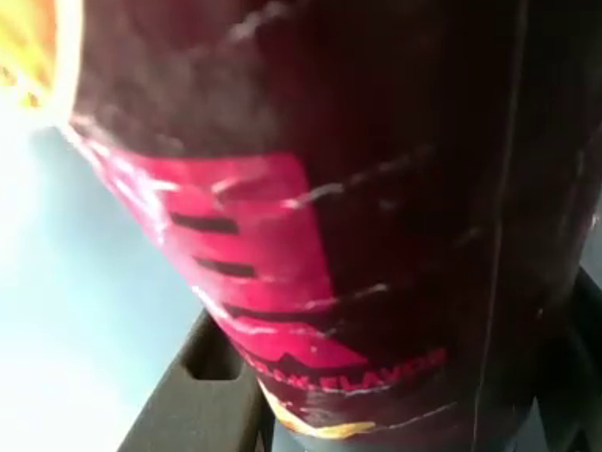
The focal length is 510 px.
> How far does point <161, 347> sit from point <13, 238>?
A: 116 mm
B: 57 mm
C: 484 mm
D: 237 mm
A
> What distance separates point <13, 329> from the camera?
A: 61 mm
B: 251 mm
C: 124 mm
B
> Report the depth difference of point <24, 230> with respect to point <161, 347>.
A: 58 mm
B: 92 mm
A
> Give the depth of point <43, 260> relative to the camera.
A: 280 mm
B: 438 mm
A
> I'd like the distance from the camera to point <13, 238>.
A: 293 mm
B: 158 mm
A
